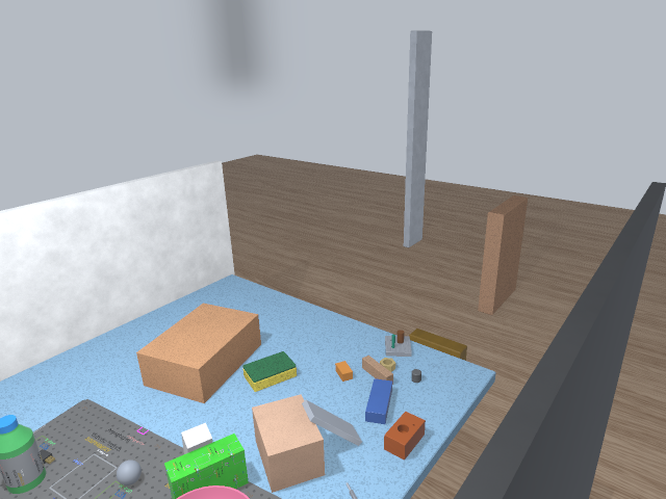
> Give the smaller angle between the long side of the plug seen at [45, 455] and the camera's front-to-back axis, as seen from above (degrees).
63°
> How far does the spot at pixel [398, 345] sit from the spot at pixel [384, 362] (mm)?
76 millimetres
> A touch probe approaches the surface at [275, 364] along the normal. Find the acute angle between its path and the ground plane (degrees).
90°
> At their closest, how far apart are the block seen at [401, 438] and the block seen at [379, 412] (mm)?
31 millimetres
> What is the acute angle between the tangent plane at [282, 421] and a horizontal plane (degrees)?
0°
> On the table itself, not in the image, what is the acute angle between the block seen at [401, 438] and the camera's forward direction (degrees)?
38°
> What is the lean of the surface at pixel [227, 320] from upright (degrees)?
90°
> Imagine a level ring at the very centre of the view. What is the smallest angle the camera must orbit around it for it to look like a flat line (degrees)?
23°
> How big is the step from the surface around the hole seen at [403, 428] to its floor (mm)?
15 millimetres
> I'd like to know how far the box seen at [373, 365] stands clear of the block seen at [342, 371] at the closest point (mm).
35 millimetres
